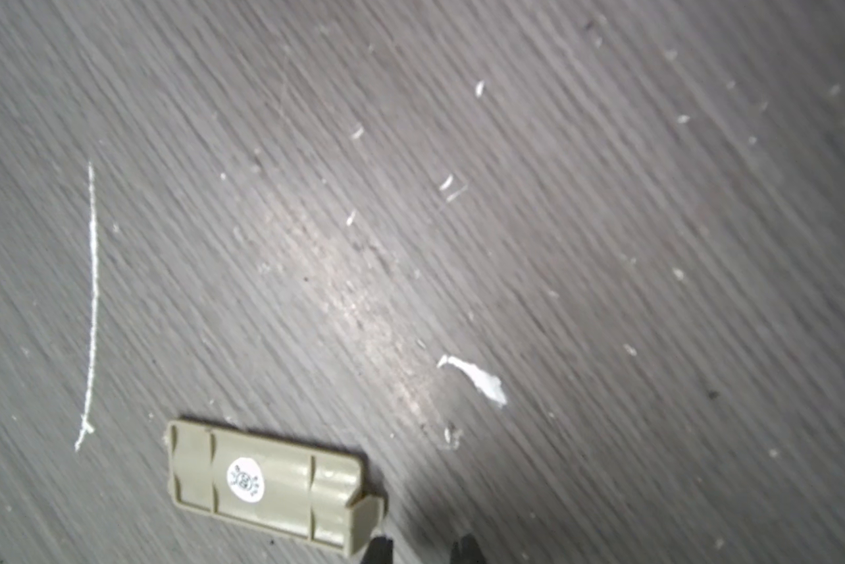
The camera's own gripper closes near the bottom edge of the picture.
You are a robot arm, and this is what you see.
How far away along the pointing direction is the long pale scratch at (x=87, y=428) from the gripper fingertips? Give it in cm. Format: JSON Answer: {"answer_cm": 4}
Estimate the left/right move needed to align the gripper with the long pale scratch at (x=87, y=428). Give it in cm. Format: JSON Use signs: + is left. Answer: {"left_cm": 10}
